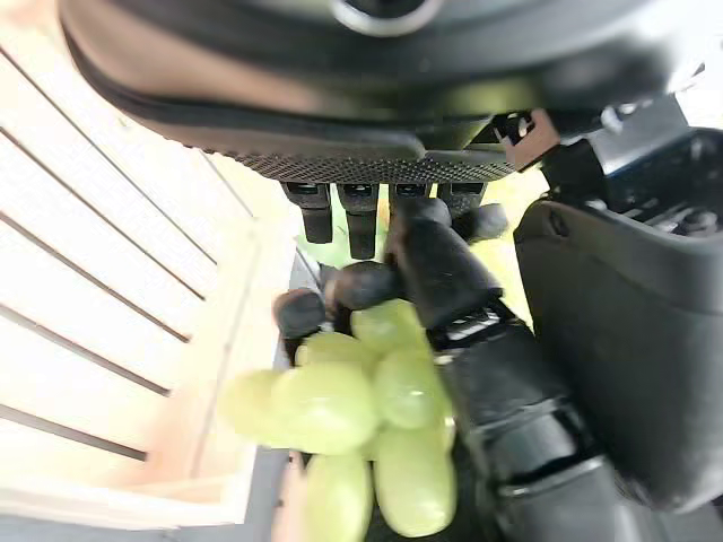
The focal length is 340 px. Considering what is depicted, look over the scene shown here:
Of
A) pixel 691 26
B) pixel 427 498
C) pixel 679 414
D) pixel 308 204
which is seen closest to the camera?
pixel 691 26

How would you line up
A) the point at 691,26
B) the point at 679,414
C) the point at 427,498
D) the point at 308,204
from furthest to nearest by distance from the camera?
the point at 308,204 → the point at 427,498 → the point at 679,414 → the point at 691,26

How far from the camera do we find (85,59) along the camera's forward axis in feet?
0.161

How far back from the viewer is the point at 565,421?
0.078 m

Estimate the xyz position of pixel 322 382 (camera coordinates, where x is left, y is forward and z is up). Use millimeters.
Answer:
(15, 89, -26)

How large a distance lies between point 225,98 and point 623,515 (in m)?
0.112

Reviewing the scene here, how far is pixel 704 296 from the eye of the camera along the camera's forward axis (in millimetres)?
55

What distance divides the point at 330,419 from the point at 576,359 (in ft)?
0.202

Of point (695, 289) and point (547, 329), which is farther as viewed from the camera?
point (547, 329)

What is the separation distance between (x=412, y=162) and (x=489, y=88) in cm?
2.7

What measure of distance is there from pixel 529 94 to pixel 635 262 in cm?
3.5

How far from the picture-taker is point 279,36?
4.5cm

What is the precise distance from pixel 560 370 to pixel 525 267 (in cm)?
2.6

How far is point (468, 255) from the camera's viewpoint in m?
0.092

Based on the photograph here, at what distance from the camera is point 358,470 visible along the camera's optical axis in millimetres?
97

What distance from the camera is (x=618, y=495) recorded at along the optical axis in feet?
0.247

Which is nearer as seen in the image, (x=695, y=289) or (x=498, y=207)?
(x=695, y=289)

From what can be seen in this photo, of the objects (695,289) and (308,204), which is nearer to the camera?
(695,289)

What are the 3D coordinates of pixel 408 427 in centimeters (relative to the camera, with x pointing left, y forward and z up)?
(-0.8, 9.3, -3.9)

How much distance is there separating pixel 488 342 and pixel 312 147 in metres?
0.058

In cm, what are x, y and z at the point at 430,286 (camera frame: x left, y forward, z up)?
(-1.4, 9.0, -0.1)

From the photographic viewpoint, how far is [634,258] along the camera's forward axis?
6.1 cm

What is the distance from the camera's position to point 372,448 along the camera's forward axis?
0.315 ft
